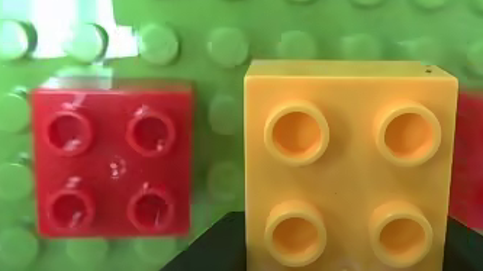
Told to pick the object farther left in the photo, which should the robot choose: the yellow brick at <348, 236> or the red bricks at <112, 161>? Return JSON.

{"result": "the red bricks"}

Is pulling the yellow brick at <348, 236> to the right in the photo a way to move it away from the red bricks at <112, 161>? Return JSON.

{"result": "yes"}

